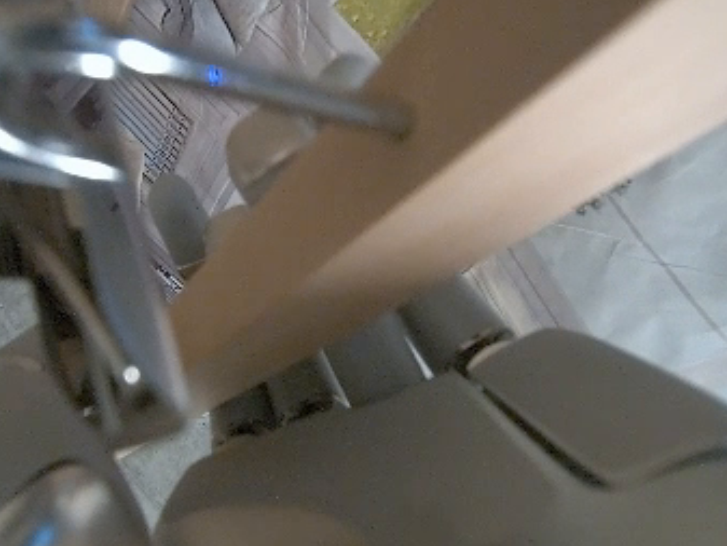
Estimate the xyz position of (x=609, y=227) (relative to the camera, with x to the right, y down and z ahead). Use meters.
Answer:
(0.188, -0.032, 0.441)

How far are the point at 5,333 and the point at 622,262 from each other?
2.694 ft

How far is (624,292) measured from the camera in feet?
1.492

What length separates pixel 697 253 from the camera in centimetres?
41.7

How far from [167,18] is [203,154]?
0.507ft

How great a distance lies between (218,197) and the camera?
2.146ft

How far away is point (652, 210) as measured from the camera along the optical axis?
420mm

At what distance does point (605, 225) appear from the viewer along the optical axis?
442 millimetres

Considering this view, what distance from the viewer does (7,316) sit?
68.7 cm

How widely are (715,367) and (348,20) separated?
0.411 metres

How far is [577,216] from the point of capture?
452mm

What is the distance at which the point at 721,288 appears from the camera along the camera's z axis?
1.377 feet

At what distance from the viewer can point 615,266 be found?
45.1cm

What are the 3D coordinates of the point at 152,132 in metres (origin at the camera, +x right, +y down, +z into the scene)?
(-0.300, -0.184, 0.637)

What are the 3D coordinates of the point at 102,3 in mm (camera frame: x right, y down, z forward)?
(-282, -270, 479)
